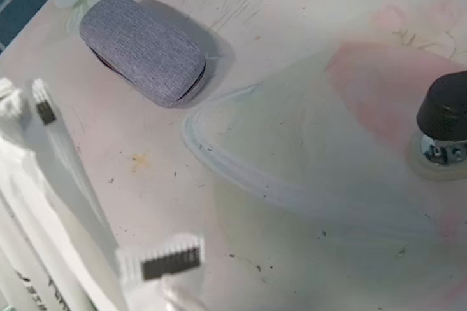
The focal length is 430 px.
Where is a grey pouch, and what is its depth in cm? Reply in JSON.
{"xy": [146, 49], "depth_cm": 37.2}
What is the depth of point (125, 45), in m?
0.383
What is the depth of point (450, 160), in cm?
26.6
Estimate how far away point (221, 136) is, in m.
0.346
